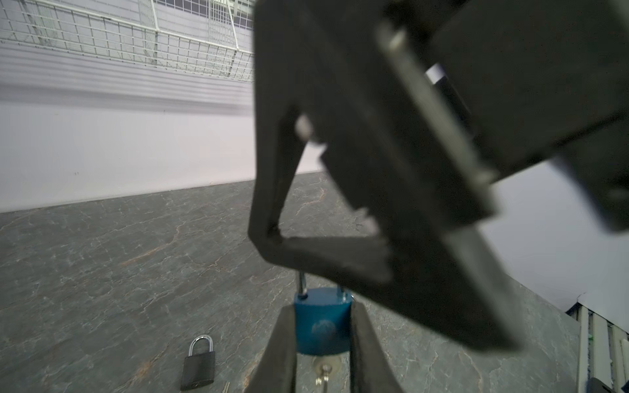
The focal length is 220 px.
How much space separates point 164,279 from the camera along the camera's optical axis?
1.104 feet

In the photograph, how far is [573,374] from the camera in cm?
35.3

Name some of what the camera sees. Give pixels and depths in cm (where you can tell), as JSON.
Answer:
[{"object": "blue padlock", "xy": [321, 326], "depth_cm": 9.0}, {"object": "silver key", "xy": [325, 369]}]

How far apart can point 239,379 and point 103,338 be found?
16.8 cm

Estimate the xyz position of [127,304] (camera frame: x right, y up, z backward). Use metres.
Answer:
(-0.256, -0.139, -0.296)

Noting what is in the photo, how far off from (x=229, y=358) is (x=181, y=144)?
0.453 meters

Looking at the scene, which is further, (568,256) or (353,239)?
(568,256)

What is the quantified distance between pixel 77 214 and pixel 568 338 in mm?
935

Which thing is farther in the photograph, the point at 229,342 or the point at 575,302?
the point at 575,302

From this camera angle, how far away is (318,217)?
1.846 feet

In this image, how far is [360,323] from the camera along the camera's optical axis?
8.0cm

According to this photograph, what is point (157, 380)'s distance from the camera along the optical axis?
23.9 cm

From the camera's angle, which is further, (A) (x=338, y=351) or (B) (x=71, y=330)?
(B) (x=71, y=330)

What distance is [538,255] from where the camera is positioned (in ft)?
1.699

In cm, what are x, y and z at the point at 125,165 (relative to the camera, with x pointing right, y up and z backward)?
(-41.9, 5.7, -47.8)

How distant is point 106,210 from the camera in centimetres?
42.8

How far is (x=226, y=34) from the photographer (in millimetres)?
472

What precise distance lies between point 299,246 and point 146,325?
13.03 inches
